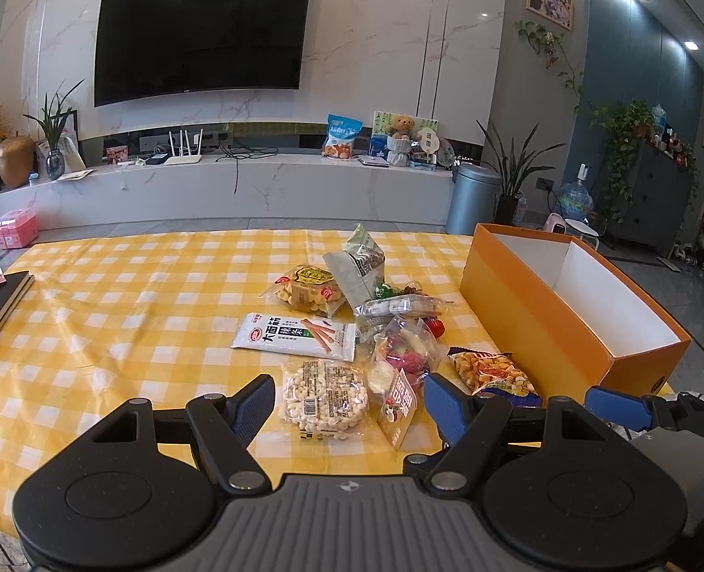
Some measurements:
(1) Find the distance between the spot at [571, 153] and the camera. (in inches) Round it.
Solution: 81in.
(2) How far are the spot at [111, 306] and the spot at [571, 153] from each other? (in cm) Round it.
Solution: roughly 276cm
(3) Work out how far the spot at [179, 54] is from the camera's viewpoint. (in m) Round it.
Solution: 1.35m from the camera.
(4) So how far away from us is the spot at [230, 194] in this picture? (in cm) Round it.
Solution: Depth: 167cm.
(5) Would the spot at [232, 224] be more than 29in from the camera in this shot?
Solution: yes
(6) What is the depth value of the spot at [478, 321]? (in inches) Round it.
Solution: It's roughly 18in from the lens.
